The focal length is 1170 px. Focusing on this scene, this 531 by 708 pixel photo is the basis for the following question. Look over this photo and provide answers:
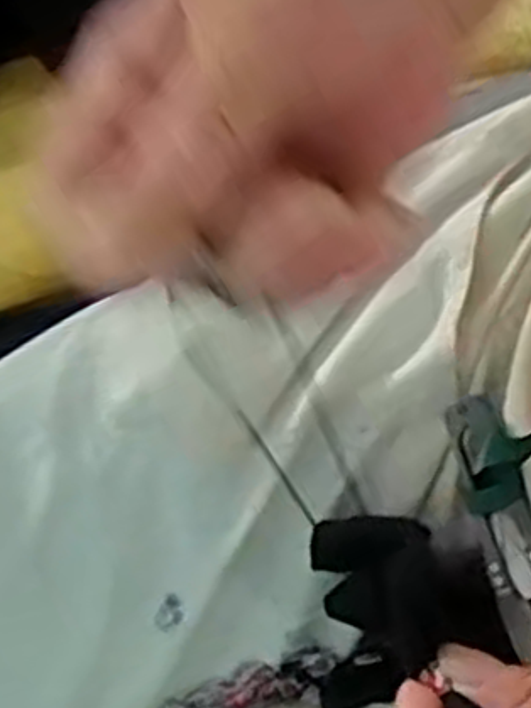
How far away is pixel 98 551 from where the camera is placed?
0.444m

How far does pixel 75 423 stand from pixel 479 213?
171 millimetres

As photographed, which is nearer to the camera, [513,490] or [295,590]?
[513,490]

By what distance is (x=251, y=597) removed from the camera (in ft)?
1.463

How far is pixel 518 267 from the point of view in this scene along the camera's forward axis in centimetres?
42.5

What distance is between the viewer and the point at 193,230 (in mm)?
253

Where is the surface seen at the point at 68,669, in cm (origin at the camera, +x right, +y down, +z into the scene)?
(-7.7, 12.3, 45.3)

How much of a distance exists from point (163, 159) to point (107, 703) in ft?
0.882

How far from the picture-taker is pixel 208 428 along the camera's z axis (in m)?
0.436

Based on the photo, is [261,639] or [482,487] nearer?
[482,487]

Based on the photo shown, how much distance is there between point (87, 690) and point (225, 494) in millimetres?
99

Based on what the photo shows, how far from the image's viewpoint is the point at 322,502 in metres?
0.433

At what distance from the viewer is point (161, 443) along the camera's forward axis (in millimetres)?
439

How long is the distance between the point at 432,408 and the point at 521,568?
0.068 m

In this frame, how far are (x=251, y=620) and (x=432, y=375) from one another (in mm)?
119

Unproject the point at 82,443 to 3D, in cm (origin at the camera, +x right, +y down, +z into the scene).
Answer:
(-6.8, 3.4, 44.4)

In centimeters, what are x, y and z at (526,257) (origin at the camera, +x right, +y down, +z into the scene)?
(9.4, -3.5, 42.4)

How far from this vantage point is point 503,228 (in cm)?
43.1

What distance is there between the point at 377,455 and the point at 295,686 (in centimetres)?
10.4

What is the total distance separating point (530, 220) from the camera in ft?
1.408
